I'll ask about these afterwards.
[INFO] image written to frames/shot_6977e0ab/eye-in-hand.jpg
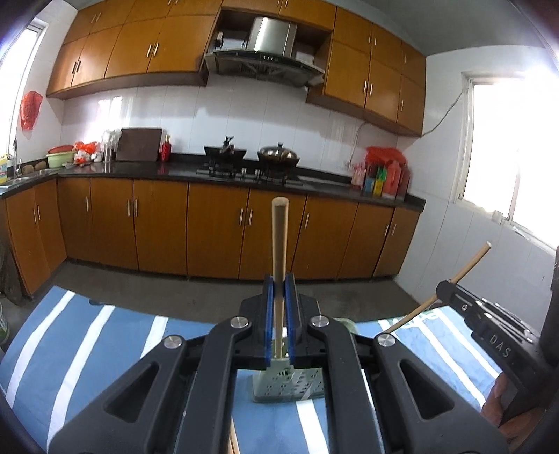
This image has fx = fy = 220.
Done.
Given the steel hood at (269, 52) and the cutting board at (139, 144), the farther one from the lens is the cutting board.
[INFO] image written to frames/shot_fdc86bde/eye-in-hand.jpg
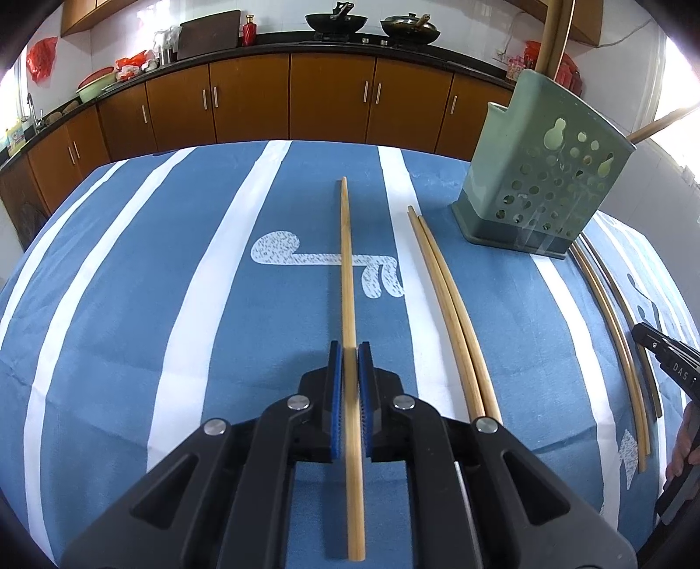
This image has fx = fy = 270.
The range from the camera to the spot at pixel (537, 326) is 0.15 m.
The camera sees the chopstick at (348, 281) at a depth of 0.16 m.
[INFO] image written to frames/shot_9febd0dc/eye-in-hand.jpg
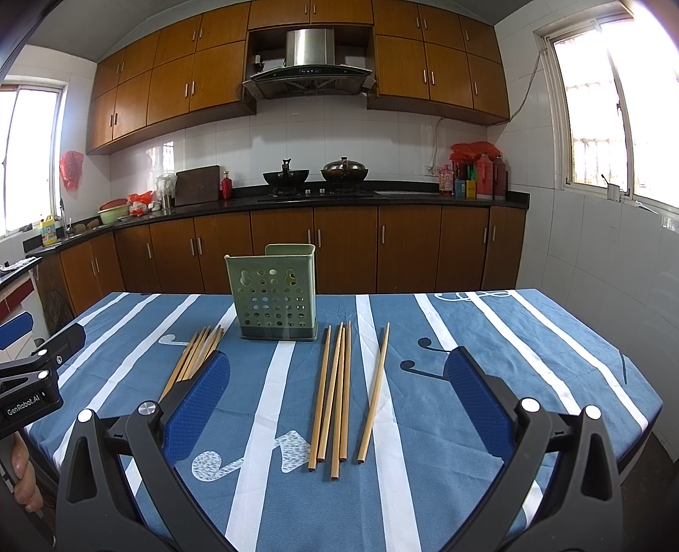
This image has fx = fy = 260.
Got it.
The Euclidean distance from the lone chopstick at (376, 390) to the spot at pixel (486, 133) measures 2.49 m.
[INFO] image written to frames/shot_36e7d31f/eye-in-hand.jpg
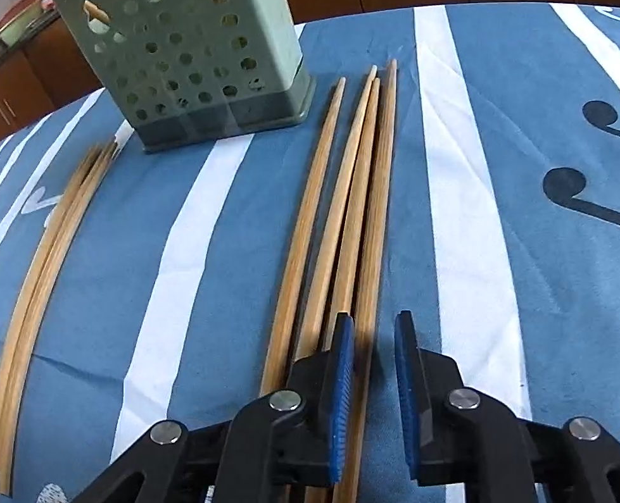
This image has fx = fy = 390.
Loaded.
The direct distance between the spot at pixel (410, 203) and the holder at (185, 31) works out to 0.15 m.
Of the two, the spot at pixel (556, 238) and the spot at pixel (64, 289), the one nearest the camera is the spot at pixel (556, 238).
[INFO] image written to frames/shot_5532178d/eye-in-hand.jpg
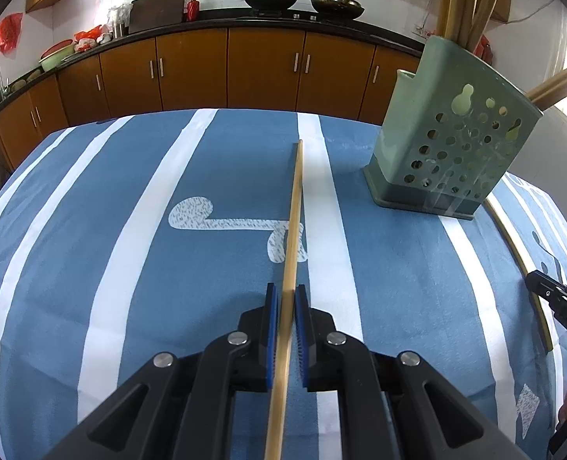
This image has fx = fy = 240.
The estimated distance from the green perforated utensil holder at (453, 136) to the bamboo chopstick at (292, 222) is 0.14 m.
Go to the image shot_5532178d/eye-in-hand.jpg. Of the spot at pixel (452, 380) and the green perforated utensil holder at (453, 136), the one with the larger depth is the green perforated utensil holder at (453, 136).
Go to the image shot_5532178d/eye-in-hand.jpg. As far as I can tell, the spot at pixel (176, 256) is 0.14 m from the camera.
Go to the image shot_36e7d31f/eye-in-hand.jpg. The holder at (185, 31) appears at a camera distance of 0.18 m.
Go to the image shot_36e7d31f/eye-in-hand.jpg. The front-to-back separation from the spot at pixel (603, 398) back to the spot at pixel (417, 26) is 0.18 m.
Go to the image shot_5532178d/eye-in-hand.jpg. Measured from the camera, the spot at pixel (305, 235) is 0.16 m away.
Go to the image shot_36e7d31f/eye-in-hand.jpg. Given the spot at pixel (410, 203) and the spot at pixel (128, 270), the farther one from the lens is the spot at pixel (128, 270).
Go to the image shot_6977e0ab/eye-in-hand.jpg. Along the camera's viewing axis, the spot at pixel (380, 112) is 1.47 m out.
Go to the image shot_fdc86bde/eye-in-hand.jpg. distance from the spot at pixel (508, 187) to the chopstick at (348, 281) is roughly 0.13 m
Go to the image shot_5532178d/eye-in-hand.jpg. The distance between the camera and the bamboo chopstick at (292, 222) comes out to 0.16 m.
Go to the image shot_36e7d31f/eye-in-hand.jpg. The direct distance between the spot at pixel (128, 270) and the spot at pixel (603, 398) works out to 0.22 m.
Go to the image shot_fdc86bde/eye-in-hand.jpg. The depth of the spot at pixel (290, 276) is 0.16 m.
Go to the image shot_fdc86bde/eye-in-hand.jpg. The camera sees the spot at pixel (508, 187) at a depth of 0.16 m.
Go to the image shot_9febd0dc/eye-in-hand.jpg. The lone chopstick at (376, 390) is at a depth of 0.30 m.
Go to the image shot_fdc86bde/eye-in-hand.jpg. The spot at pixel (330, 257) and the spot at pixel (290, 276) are 0.03 m apart.
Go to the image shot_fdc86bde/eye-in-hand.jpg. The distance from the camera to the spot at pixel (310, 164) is 0.25 m.
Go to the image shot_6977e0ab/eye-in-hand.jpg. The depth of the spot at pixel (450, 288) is 0.14 m.
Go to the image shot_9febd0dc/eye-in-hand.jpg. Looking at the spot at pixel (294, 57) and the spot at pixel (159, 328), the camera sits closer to the spot at pixel (159, 328).
